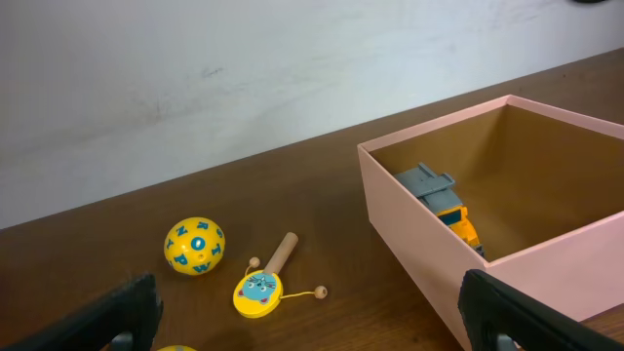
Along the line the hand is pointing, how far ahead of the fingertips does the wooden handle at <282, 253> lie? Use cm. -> 20.3 centimeters
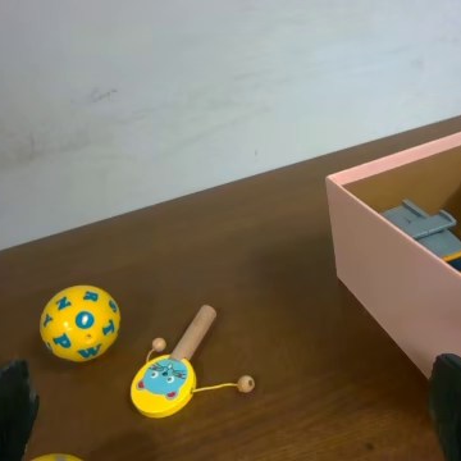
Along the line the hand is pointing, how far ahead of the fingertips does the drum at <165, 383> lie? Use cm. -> 15.6 centimeters
